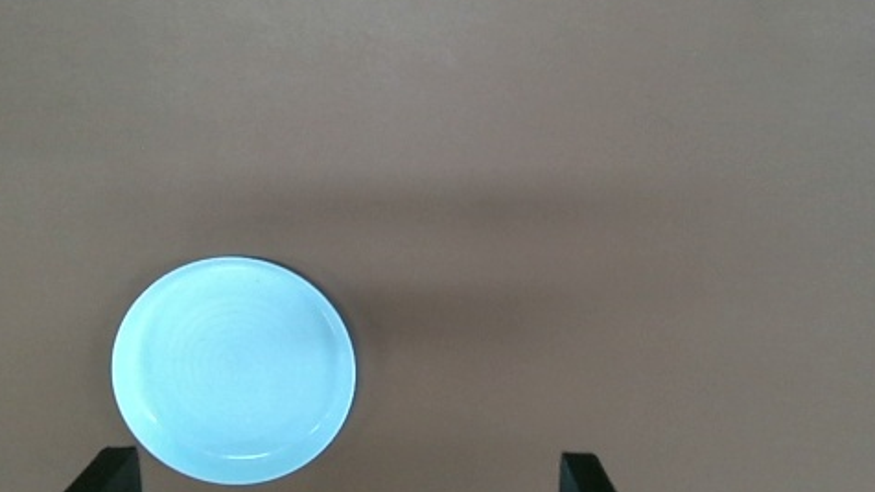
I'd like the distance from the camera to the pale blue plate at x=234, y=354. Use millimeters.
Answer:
558 mm
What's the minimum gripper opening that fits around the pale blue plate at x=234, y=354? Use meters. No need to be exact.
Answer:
0.18 m
